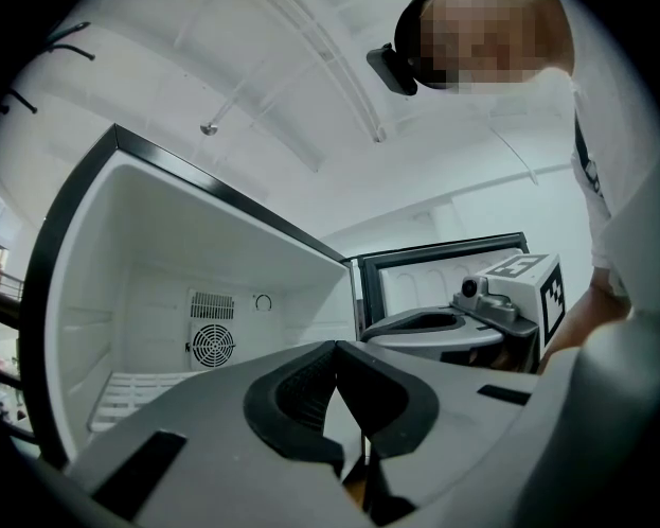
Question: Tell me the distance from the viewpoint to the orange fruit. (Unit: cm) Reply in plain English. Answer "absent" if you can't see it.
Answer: absent

Question: How far from pixel (x=451, y=279) is the round fan grille at (x=212, y=341)? (Unit: cm) Reply in plain English. Answer "absent" if you can't see it.
Answer: A string stretched from the round fan grille at (x=212, y=341) to pixel (x=451, y=279) would measure 53.1 centimeters.

Question: What's the distance to pixel (x=269, y=172) from the camera position? (Unit: cm) Reply in plain English.
Answer: The camera's distance to pixel (x=269, y=172) comes out to 328.2 centimeters.

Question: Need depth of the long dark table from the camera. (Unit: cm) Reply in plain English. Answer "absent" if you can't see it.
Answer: absent

